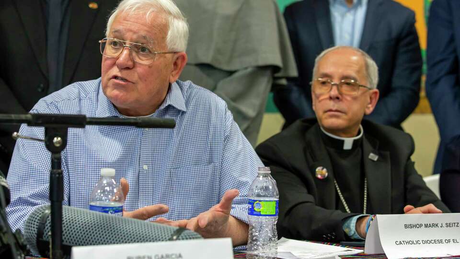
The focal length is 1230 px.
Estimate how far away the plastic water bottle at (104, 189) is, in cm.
434.0
